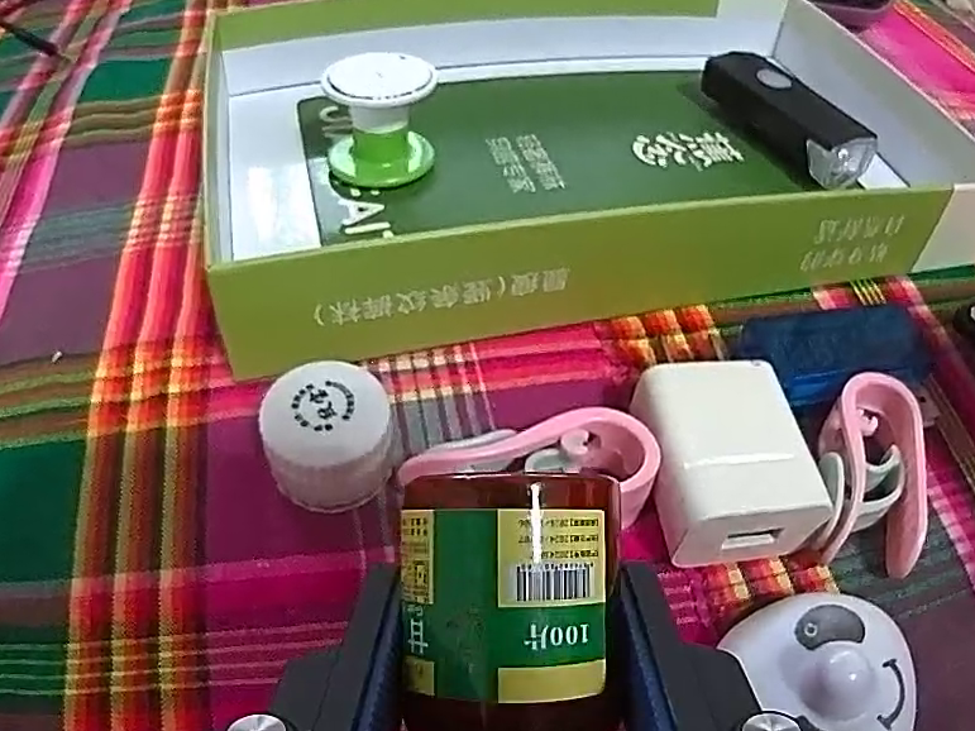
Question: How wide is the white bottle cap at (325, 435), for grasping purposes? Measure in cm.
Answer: 2.6 centimetres.

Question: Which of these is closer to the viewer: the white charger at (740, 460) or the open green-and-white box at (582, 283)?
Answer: The white charger.

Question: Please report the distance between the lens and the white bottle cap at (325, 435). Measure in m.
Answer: 0.147 metres.

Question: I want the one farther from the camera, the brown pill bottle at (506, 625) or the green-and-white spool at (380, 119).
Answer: The green-and-white spool.

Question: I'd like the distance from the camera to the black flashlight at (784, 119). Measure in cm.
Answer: 24.4 centimetres.

